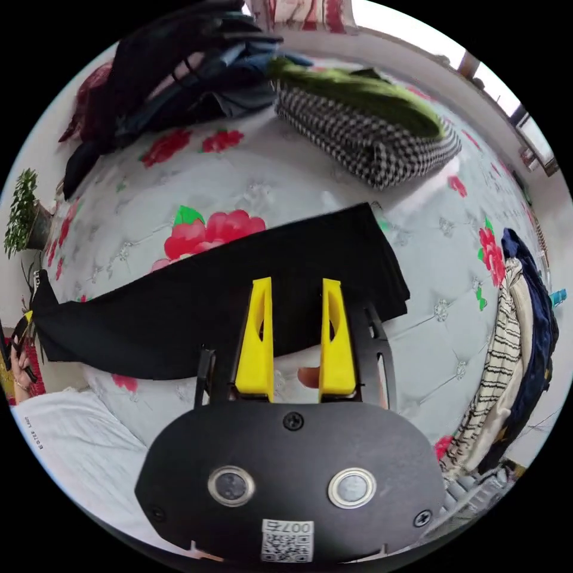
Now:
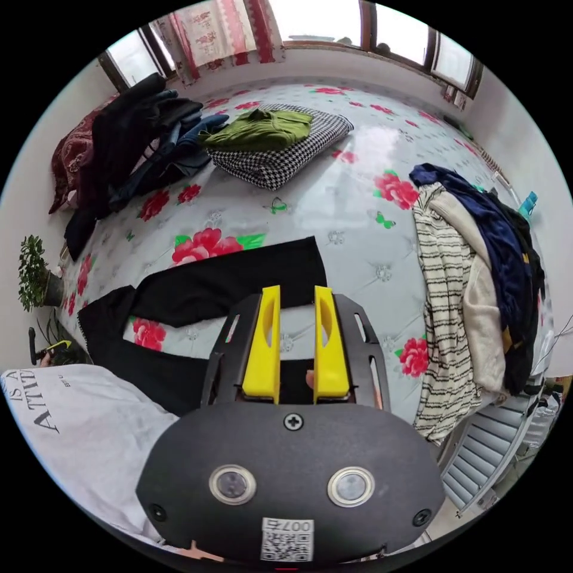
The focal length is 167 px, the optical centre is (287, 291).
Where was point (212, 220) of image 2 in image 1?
[253, 198]
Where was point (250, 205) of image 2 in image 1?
[330, 195]
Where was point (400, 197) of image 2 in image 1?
[494, 268]
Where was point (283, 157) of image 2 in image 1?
[419, 149]
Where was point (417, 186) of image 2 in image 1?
[505, 258]
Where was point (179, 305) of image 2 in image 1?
[166, 343]
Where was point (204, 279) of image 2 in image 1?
[217, 318]
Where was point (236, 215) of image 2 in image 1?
[301, 204]
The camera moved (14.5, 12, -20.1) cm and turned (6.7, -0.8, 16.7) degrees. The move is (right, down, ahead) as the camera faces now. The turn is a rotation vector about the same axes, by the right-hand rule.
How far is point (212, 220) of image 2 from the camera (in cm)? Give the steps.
In image 1: (253, 198)
Lens distortion: too large to triangulate
Depth ≈ 47.3 cm
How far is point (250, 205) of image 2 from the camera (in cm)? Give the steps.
In image 1: (330, 195)
Lens distortion: too large to triangulate
Depth ≈ 47.1 cm
